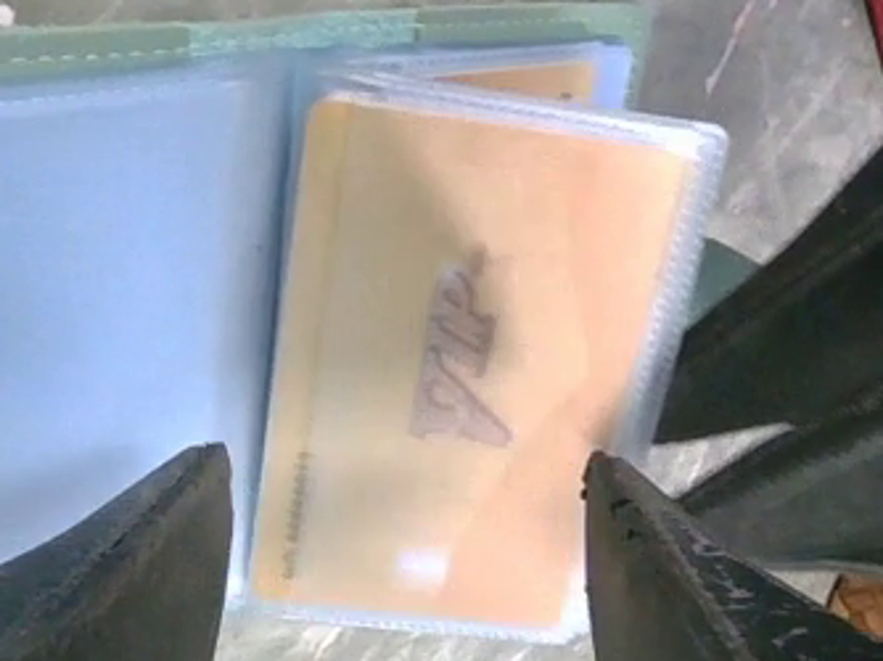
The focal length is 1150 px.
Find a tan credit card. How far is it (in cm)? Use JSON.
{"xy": [482, 231], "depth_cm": 16.7}
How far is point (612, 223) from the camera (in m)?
0.164
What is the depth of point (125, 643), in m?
0.096
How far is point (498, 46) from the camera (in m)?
0.194
